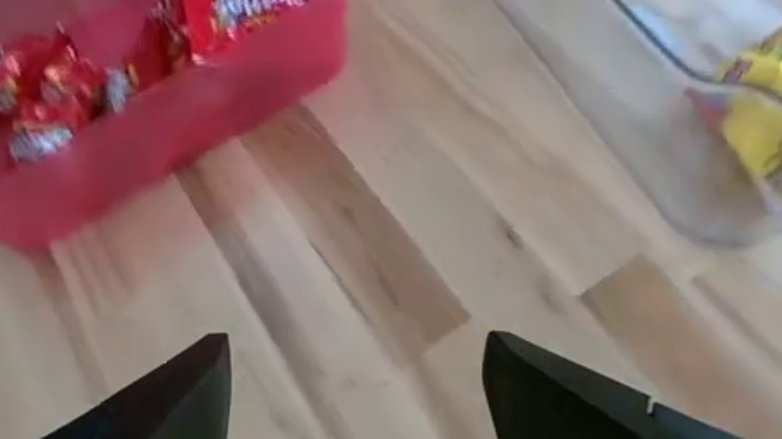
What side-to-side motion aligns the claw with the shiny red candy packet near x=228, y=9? Relative to the jaws, the side-to-side position of the shiny red candy packet near x=228, y=9 is 6.3 centimeters left.
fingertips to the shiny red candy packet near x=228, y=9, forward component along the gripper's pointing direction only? The fingertips would come level with the shiny red candy packet near x=228, y=9 after a forward move of 26.8 centimeters.
